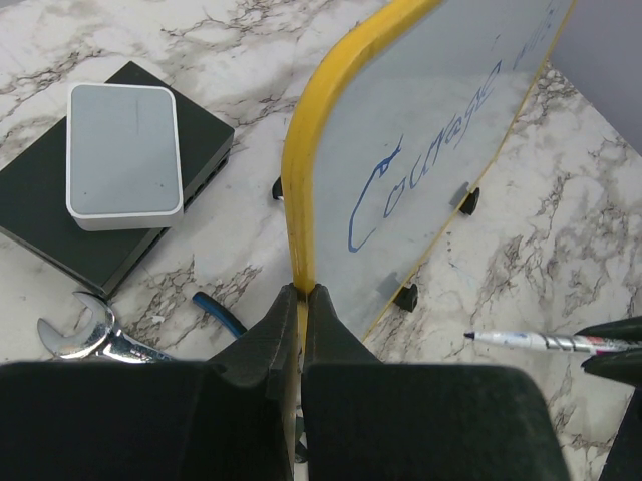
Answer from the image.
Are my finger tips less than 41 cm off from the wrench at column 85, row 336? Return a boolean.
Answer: true
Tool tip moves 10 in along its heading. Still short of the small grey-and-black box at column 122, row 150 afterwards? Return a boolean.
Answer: false
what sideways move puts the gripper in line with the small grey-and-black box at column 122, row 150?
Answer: 13.1 cm left or so.
